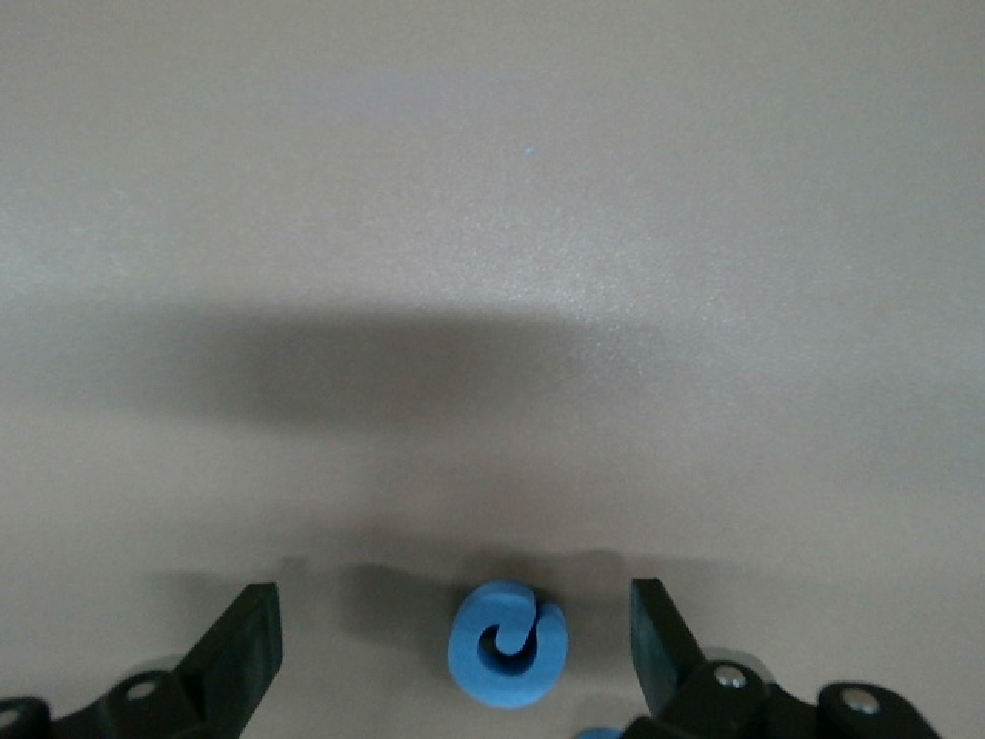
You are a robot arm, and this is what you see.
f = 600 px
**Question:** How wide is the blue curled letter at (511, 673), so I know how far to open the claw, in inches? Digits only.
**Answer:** 1.2

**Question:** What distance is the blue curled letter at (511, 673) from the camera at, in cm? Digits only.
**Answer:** 15.9

